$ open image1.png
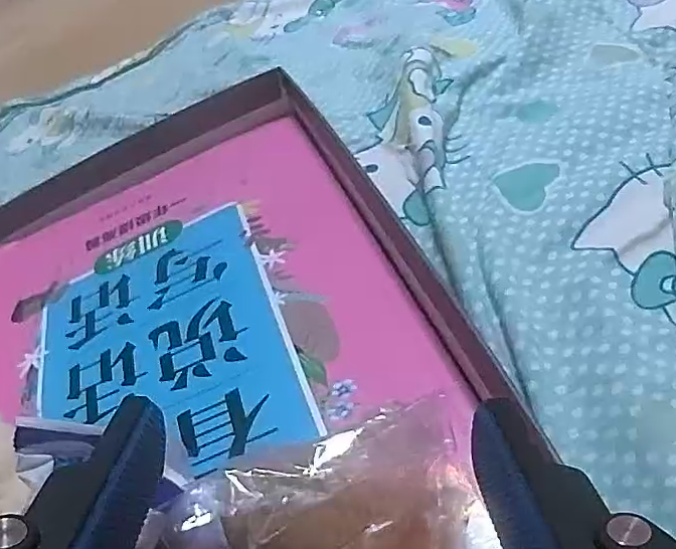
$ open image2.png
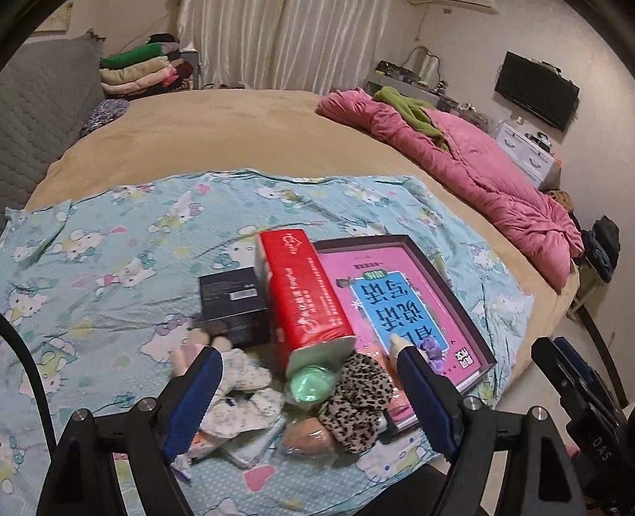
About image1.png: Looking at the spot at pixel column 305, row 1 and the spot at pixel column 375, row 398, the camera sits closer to the spot at pixel column 375, row 398.
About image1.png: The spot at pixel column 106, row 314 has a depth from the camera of 27.5 centimetres.
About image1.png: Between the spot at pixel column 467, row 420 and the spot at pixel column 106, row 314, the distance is 17.5 centimetres.
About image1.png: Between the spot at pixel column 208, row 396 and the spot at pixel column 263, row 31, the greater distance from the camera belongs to the spot at pixel column 263, row 31.
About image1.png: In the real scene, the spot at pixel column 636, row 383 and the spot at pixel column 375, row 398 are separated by 8.3 centimetres, point to point.
